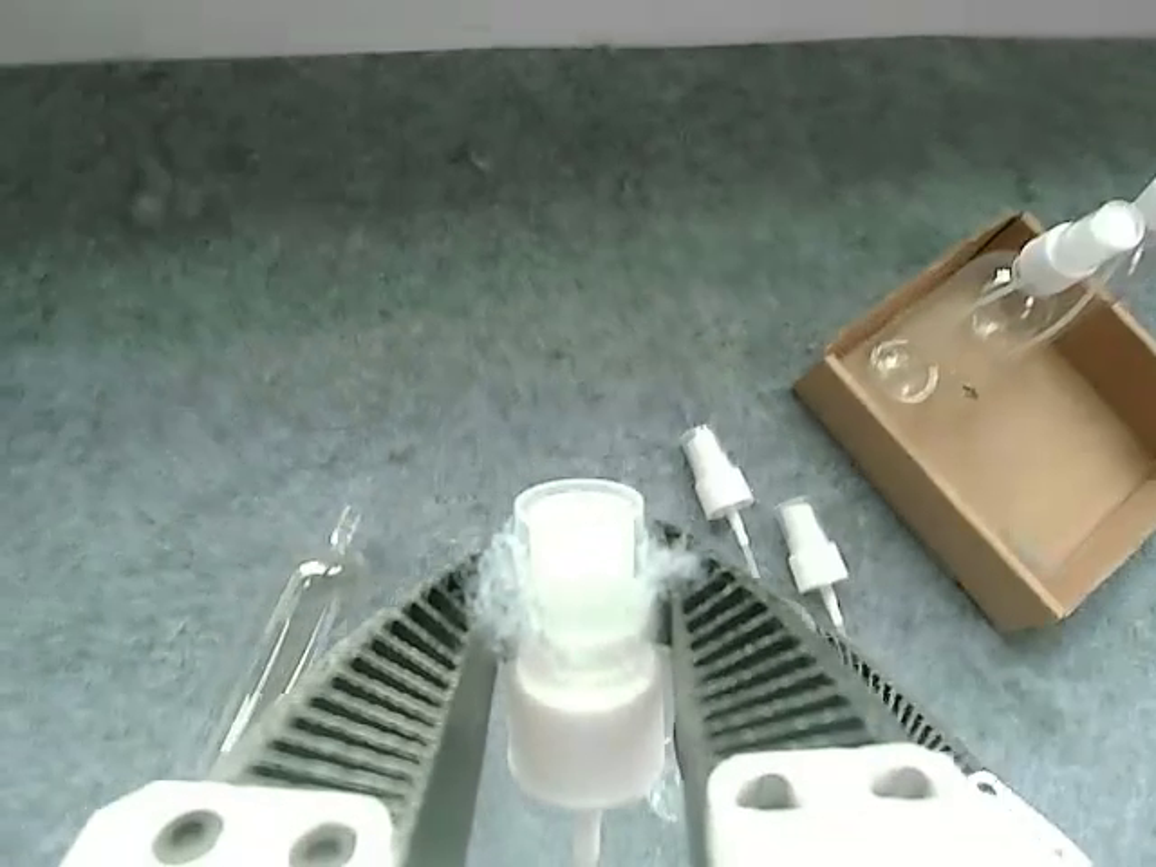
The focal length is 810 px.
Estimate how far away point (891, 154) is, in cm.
46.6
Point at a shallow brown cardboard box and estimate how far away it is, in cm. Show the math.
Position in the image: (1021, 477)
Opposite edges: (903, 519), (1131, 319)
Size in the image = √((1131 - 903)² + (519 - 319)²) = 303 px
Physical size ≈ 15.2 cm
Depth = focal length × physical size / size in the image = 810 × 15.2 / 303 = 40.6 cm
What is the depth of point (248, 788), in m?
0.076
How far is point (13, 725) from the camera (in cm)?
30.5
